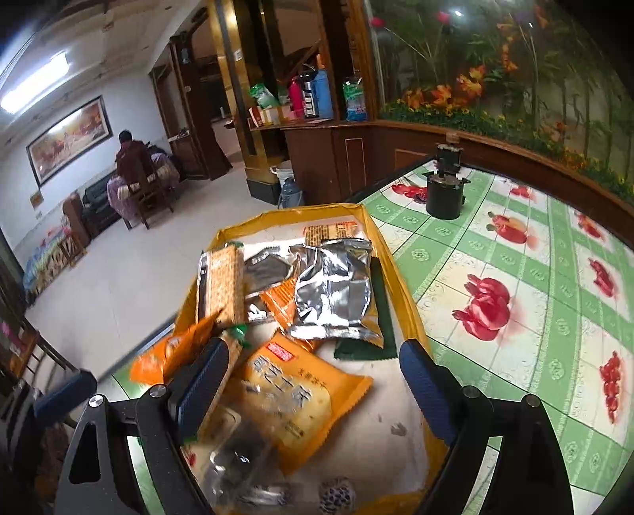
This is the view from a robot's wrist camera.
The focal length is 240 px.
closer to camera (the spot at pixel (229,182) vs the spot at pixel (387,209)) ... spot at pixel (387,209)
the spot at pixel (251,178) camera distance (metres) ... 2.237
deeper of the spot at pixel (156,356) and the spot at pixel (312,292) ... spot at pixel (312,292)
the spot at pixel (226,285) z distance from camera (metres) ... 0.207
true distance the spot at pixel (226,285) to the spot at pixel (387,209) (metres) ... 0.269
